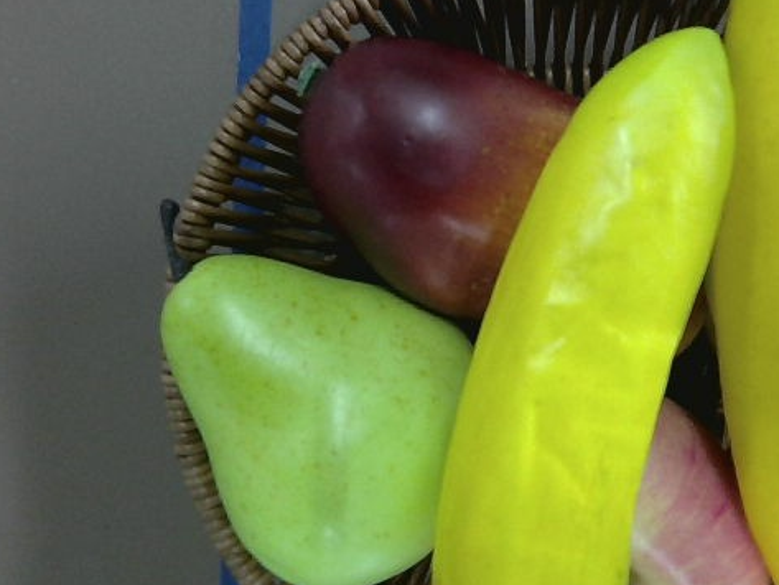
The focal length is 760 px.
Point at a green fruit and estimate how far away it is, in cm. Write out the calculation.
Pixel: (318, 383)
Opposite edges: (269, 569), (327, 276)
Apparent size = √((327 - 269)² + (569 - 276)²) = 299 px
True size ≈ 7.0 cm
Distance = focal length · true size / apparent size = 760 · 7.0 / 299 = 17.8 cm
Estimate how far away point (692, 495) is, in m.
0.176
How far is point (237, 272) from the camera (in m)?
0.187
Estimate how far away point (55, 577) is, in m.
0.260
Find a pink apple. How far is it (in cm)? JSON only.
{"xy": [695, 556], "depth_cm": 17.5}
